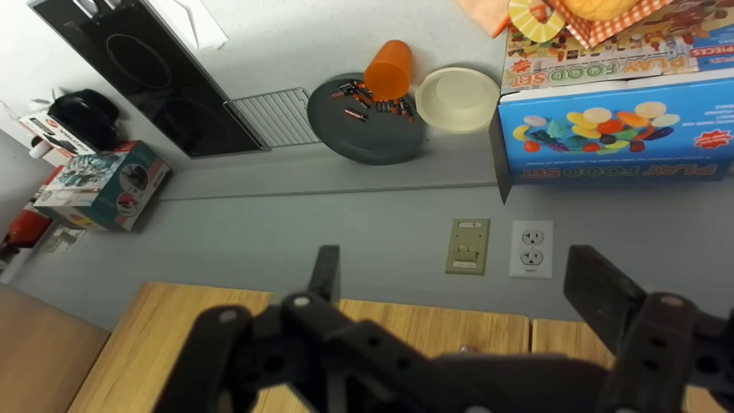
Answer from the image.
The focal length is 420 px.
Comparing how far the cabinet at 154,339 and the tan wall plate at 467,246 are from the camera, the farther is the tan wall plate.
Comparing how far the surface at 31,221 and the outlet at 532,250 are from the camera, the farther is the surface at 31,221.
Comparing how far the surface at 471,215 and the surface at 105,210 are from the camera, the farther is the surface at 105,210.
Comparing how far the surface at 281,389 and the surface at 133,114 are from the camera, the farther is the surface at 133,114.
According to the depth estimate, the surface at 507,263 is 72.6 cm from the camera.
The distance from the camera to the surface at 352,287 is 83.1 cm.
